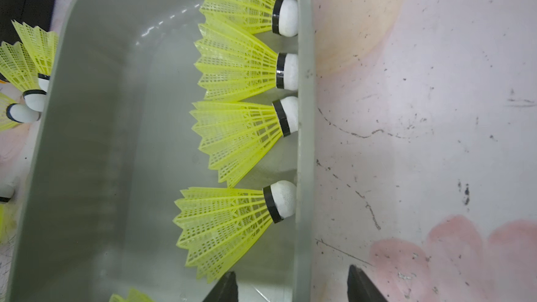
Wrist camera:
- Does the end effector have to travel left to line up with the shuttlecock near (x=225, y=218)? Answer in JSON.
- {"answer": true}
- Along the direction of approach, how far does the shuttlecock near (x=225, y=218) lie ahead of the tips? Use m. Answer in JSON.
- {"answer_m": 0.043}
